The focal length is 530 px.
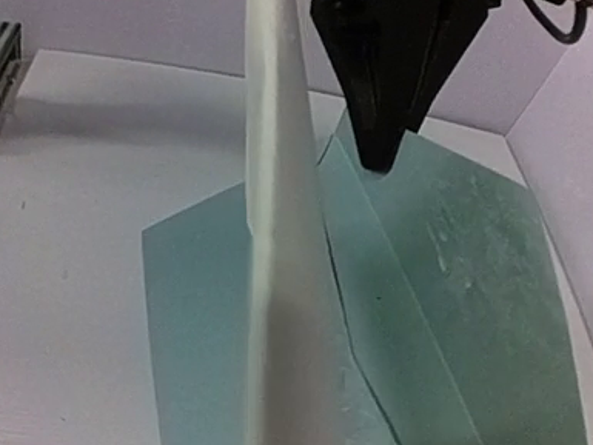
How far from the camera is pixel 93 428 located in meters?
0.361

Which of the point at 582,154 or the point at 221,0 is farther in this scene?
the point at 582,154

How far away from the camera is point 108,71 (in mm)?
625

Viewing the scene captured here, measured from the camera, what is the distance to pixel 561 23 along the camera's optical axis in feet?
2.134

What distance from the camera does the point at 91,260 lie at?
0.453 meters

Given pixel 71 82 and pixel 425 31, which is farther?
pixel 71 82

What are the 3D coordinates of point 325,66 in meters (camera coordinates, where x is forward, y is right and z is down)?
(0.692, 0.039, -0.209)

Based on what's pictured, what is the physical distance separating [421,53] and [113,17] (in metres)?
0.536

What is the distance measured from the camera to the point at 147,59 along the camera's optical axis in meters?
0.657

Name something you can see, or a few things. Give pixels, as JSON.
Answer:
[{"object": "letter", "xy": [284, 328]}]

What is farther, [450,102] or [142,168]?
[450,102]

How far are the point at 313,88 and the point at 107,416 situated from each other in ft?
1.665

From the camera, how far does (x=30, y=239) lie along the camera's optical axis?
44.6 centimetres

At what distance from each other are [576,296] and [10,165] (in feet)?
2.294

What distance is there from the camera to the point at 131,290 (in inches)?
17.62

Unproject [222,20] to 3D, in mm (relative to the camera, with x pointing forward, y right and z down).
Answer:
(625, -93, -251)

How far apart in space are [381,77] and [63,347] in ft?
1.104

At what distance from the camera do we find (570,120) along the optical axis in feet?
2.230
